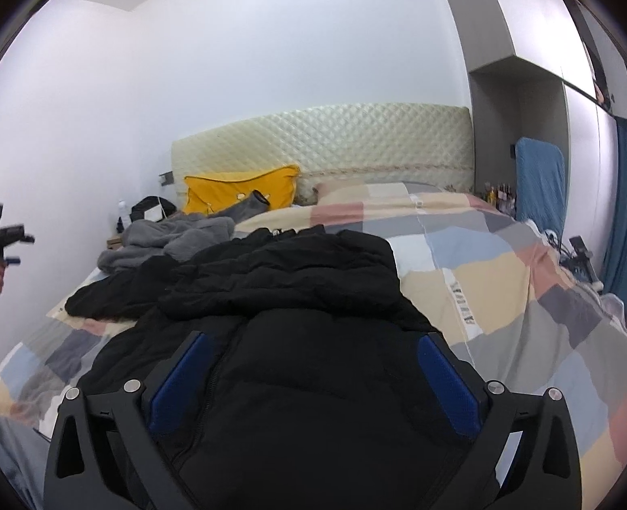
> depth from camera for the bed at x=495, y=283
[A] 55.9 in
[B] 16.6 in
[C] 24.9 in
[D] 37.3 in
B
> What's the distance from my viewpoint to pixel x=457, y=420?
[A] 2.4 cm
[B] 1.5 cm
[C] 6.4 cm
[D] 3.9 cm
C
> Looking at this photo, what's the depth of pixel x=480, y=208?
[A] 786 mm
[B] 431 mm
A
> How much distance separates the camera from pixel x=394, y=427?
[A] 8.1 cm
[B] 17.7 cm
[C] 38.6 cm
B
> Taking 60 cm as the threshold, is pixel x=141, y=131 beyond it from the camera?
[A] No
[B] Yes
B
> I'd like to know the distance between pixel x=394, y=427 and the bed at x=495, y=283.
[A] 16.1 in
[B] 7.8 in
A
